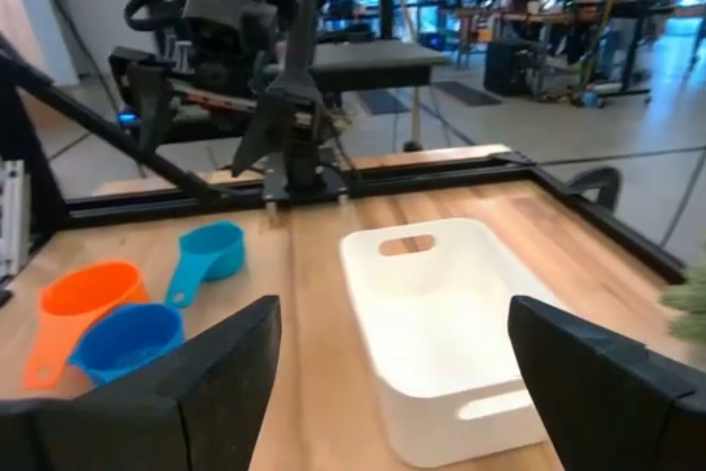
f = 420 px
the white basket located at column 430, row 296 ahead of fingertips along the tool axis:
11.7 inches.
fingertip-to-white basket lateral offset:
Right: 2.4 inches.
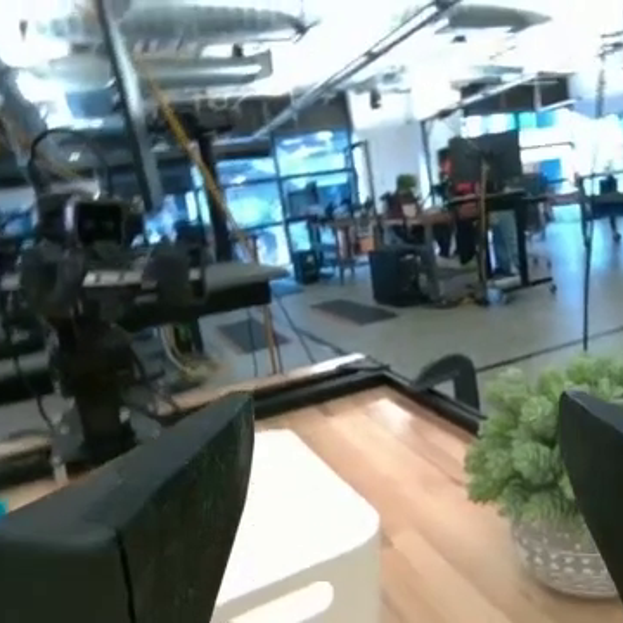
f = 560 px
the green plant located at column 521, row 483 ahead of fingertips along the tool axis:
7.3 inches.
fingertip-to-green plant located at column 521, row 483 lateral offset:
Right: 3.4 inches.
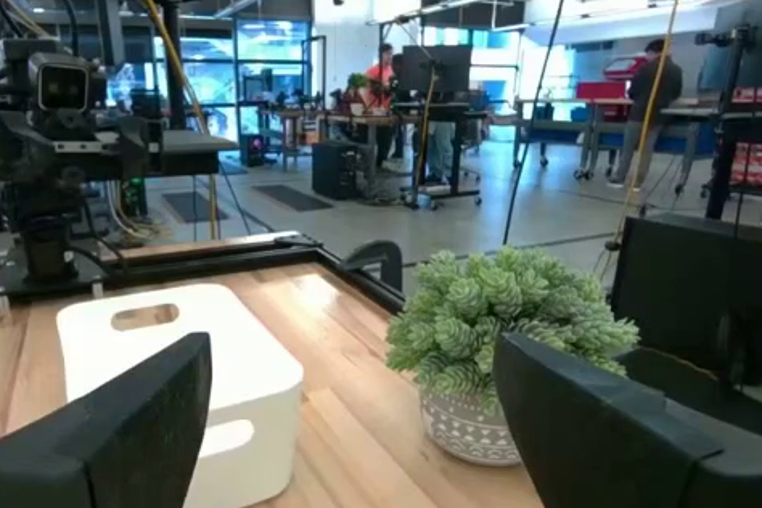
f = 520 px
the green plant located at column 513, row 291 ahead of fingertips along the tool axis:
8.0 inches.
fingertip-to-green plant located at column 513, row 291 lateral offset:
Right: 4.6 inches.
